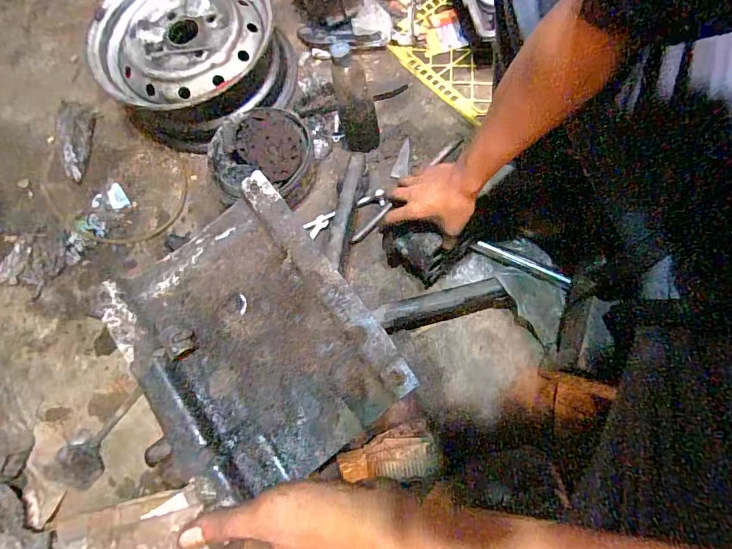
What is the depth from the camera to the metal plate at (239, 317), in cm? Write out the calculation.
Edges: (171, 252), (327, 462)
Physical span across the view ≈ 21.2 cm
Span in pixels = sqrt((327 - 171)^2 + (462 - 252)^2) = 262 px
Focal length ≈ 430 px
Distance = focal length * physical span / span in pixels = 430 * 21.2 / 262 = 34.8 cm
